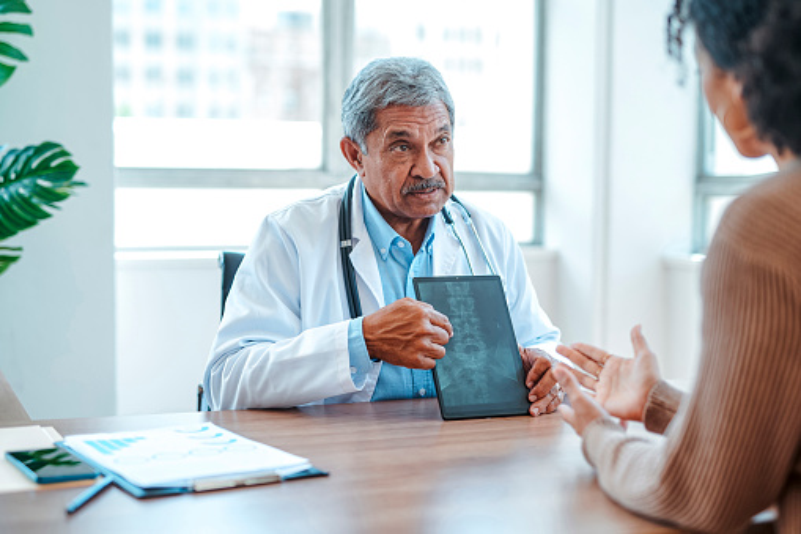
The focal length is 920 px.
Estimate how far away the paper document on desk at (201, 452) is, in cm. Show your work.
Opposite edges: (61, 442), (310, 467)
Real size ≈ 35.8 cm
Size in the image = sqrt((310 - 61)^2 + (467 - 442)^2) = 250 px
Depth = focal length * real size / size in the image = 920 * 35.8 / 250 = 131.7 cm
